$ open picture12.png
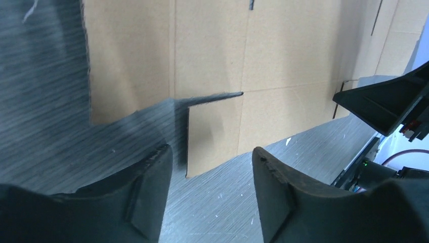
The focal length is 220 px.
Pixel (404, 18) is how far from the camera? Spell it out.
thirty-five centimetres

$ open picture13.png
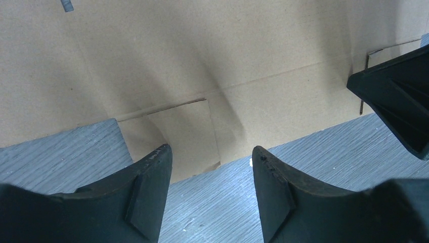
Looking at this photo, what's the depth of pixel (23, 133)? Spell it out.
twelve centimetres

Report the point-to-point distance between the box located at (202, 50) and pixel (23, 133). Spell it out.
eleven centimetres

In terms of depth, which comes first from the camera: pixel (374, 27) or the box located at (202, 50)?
the box located at (202, 50)

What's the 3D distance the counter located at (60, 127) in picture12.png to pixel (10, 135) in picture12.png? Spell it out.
two centimetres

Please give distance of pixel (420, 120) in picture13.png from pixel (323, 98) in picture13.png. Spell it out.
six centimetres

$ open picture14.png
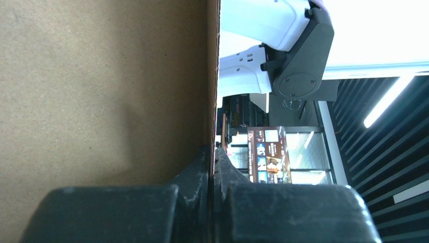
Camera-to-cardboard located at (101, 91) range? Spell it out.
twelve centimetres

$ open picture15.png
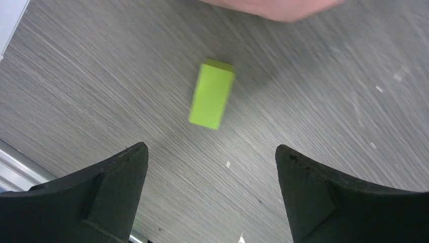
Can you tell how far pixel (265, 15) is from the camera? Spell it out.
fourteen centimetres

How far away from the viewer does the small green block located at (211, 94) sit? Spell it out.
seventeen centimetres

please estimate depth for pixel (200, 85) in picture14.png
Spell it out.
fourteen centimetres

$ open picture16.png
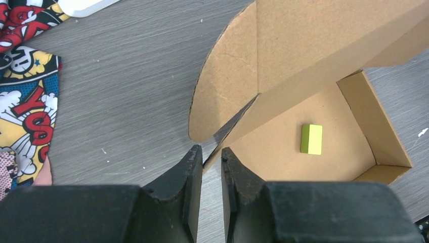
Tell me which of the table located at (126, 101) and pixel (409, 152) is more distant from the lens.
pixel (409, 152)

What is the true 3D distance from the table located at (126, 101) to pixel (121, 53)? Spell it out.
eight centimetres

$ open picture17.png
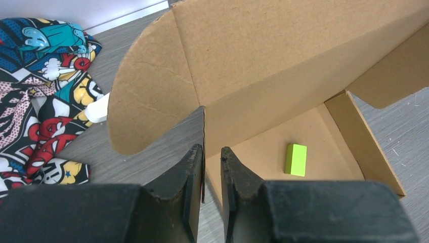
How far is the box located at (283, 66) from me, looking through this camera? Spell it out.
fourteen centimetres

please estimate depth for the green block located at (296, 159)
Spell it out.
thirty-six centimetres

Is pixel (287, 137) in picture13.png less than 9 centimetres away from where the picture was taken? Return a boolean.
false

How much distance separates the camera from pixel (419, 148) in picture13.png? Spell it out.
thirteen centimetres

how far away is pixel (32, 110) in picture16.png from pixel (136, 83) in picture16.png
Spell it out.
sixteen centimetres

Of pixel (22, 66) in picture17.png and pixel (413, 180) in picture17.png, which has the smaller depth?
pixel (22, 66) in picture17.png

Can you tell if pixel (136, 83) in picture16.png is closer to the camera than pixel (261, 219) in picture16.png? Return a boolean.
false

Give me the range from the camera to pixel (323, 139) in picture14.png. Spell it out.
four hundred four centimetres

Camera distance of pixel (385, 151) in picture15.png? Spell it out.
twenty-one centimetres

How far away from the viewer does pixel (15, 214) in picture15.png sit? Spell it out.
five centimetres

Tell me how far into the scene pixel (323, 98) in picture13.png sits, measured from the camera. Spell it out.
eighteen centimetres

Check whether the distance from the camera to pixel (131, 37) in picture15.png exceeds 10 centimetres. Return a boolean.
true

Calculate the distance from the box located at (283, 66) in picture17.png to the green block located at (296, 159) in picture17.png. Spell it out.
twenty-five centimetres

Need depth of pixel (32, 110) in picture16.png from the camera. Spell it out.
thirty-two centimetres

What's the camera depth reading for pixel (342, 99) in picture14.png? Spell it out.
three hundred eighty-three centimetres

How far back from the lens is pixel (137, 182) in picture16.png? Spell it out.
thirty-five centimetres

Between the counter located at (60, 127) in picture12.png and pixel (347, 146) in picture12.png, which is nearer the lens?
the counter located at (60, 127) in picture12.png

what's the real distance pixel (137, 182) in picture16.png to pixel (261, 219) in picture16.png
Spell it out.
thirty-four centimetres

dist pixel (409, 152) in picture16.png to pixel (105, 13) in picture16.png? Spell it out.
sixty-two centimetres

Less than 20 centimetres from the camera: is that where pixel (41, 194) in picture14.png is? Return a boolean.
true

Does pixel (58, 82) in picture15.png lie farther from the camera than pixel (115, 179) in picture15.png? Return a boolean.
true

